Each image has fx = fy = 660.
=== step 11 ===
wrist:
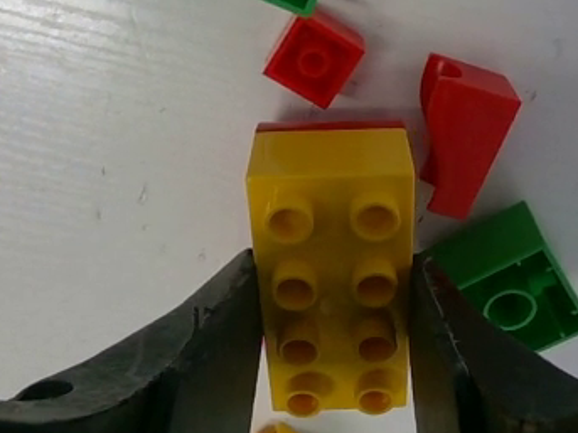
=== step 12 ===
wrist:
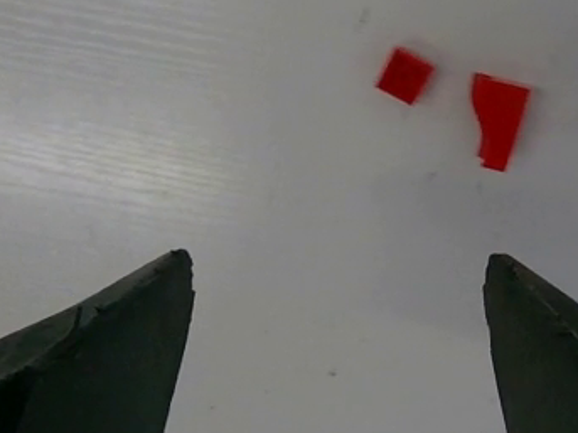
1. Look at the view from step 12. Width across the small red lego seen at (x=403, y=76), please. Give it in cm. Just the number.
1.7
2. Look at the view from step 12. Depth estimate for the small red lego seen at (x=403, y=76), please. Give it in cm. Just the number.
24.1
